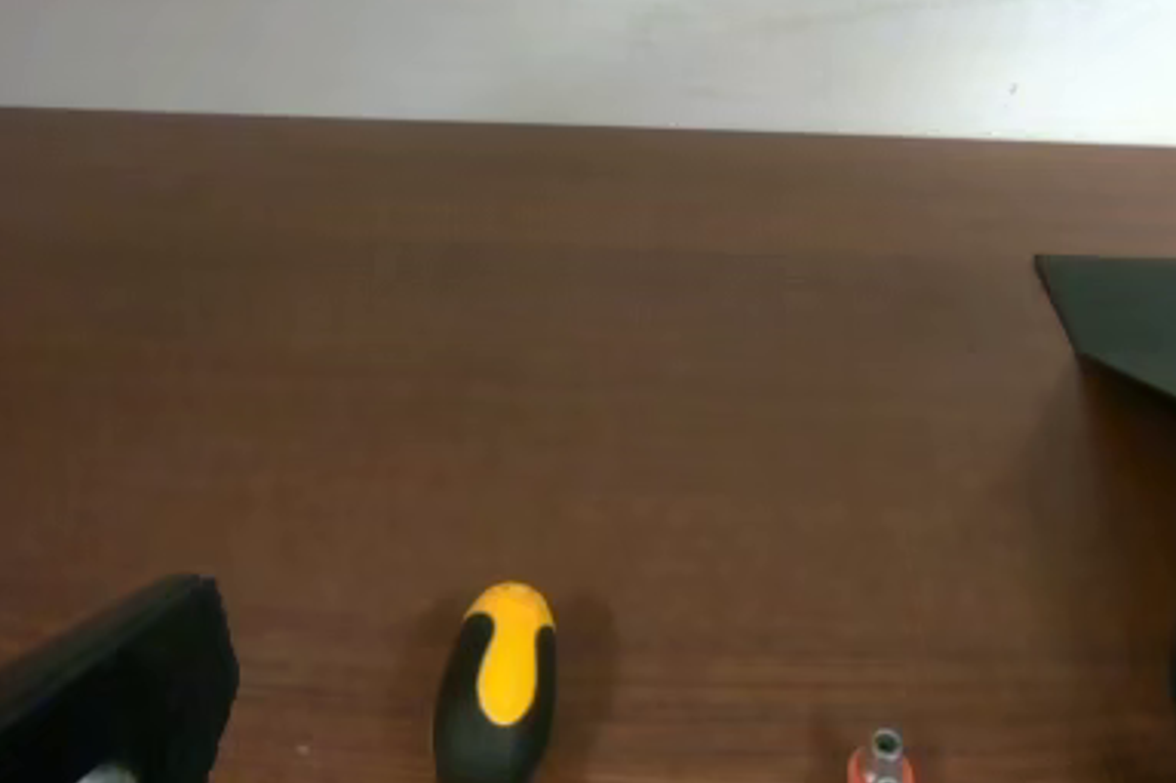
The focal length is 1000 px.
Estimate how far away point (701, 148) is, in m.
0.602
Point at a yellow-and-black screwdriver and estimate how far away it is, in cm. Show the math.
Location: (498, 683)
Edges: (440, 696), (550, 712)
Apparent size = sqrt((550 - 440)^2 + (712 - 696)^2) = 111 px
Physical size: about 2.7 cm
Depth = focal length * physical size / apparent size = 1000 * 2.7 / 111 = 24.3 cm
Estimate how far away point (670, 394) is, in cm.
40.1
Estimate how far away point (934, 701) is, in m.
0.282
